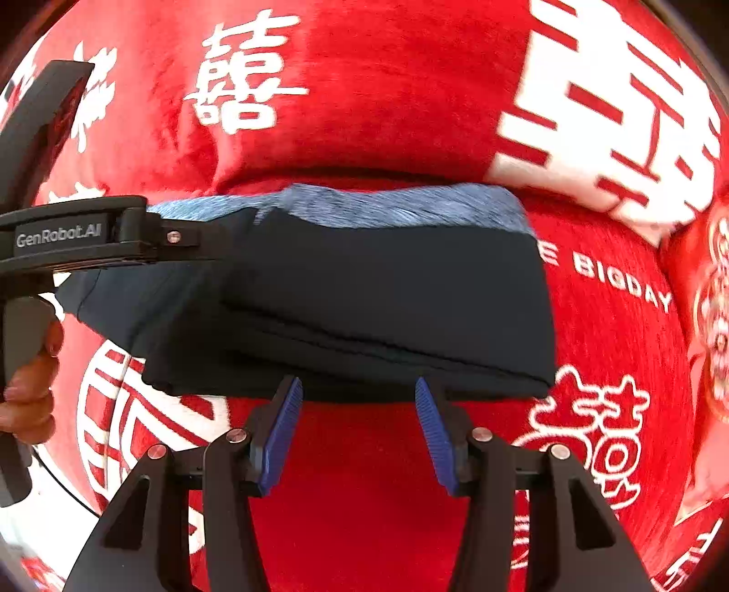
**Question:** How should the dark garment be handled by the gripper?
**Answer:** Pinch a fabric edge gently and lift it slowly so that the folds stay in place.

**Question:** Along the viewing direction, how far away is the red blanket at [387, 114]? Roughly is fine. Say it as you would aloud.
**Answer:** Twenty-one centimetres.

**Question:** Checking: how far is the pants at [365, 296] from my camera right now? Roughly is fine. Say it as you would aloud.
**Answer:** Seventeen centimetres.

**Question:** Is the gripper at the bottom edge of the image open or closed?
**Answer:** It is open.

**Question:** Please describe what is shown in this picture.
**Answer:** A partly folded dark garment with a blue-grey band lies on red fabric decorated with white characters, while a hand-held device reaches in from the left and a gripper's jaws appear at the bottom.

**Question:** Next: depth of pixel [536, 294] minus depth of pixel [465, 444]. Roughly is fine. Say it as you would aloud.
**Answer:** Nine centimetres.

